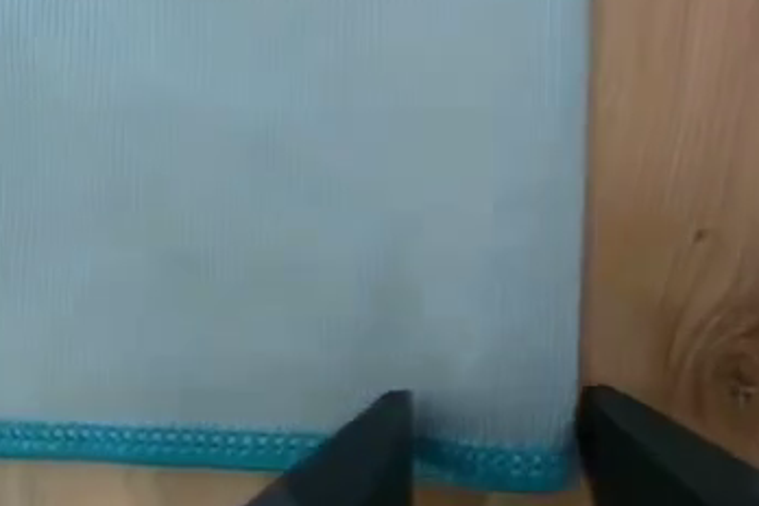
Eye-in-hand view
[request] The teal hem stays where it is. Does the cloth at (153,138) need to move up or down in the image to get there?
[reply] down
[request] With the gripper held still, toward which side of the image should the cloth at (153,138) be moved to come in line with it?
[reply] right
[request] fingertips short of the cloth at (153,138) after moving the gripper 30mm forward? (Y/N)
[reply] N
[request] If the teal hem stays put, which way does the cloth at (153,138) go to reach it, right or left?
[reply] right
